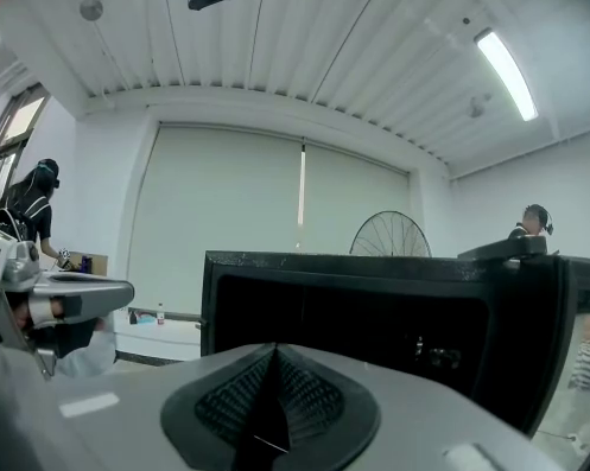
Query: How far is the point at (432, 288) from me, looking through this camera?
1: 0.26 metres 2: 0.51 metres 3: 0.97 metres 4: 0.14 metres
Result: 4: 0.14 metres
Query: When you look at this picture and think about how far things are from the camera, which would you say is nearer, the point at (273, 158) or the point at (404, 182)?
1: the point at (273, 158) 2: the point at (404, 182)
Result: 1: the point at (273, 158)
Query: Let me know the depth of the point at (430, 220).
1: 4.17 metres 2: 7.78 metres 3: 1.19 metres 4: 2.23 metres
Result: 4: 2.23 metres
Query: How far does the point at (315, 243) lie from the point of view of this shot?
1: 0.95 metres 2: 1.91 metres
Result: 2: 1.91 metres
